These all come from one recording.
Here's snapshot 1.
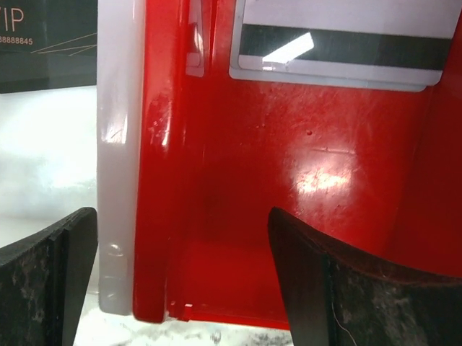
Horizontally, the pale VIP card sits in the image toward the right.
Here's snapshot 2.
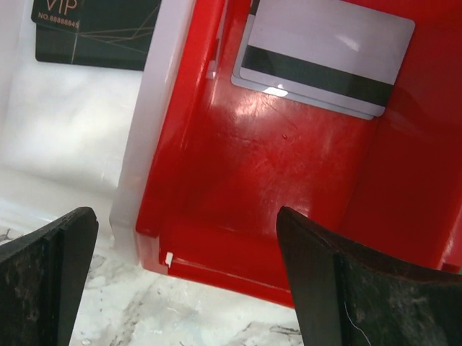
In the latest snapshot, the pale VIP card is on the right.
